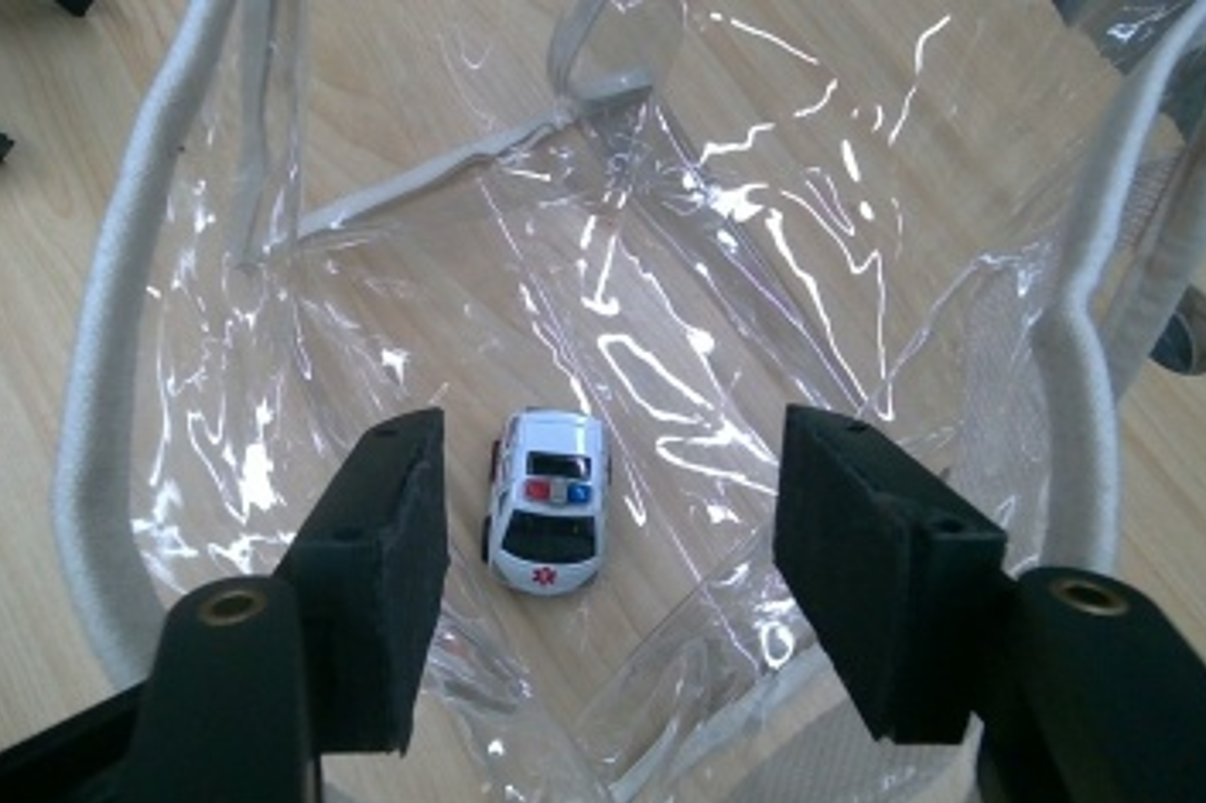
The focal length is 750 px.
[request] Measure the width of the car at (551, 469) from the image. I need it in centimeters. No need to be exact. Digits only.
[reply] 4
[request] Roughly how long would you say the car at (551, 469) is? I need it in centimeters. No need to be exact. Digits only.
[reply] 6
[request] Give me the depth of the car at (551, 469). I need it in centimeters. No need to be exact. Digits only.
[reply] 23
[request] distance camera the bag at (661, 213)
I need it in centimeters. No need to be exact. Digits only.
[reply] 32
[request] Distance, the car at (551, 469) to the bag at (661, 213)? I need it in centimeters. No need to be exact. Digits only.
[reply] 14
